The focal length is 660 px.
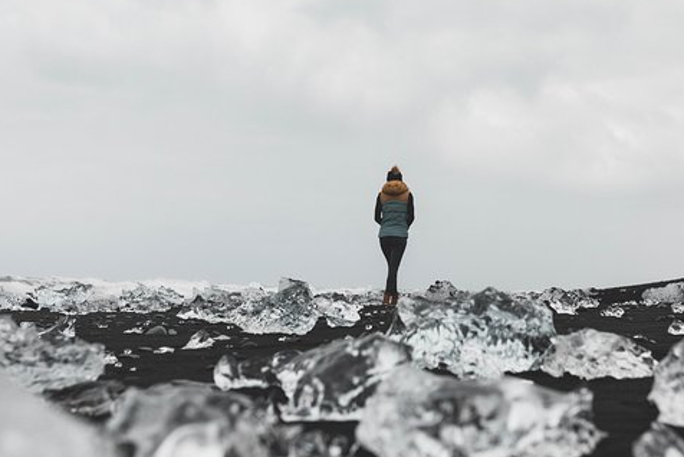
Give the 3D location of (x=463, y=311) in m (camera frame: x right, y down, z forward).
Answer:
(0.52, 0.35, 2.76)

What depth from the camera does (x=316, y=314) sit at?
5028 millimetres

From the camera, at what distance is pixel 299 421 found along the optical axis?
72.9 inches

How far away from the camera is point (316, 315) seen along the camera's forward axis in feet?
16.4

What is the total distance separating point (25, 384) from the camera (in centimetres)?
223

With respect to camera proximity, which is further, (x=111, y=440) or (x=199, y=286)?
(x=199, y=286)

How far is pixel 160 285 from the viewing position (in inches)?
734

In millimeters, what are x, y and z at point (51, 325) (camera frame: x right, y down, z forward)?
(-2269, 758, 5298)

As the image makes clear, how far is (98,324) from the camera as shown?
5577mm

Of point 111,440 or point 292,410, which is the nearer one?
point 111,440

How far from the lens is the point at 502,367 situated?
261 cm

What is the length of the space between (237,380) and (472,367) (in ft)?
3.07

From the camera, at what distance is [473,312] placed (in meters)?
2.74

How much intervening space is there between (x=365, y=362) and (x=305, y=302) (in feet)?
9.97

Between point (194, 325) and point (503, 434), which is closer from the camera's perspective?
point (503, 434)

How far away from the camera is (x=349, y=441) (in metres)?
1.54

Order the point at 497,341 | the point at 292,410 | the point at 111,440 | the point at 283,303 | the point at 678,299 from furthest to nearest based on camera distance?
1. the point at 678,299
2. the point at 283,303
3. the point at 497,341
4. the point at 292,410
5. the point at 111,440

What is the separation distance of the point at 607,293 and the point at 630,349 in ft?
32.0

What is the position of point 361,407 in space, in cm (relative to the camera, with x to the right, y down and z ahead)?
(6, 50, 184)

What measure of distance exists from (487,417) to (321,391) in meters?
0.62

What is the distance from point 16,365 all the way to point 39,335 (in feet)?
0.54

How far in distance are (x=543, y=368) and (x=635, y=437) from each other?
1.06m

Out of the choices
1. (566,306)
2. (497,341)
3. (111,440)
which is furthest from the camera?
(566,306)
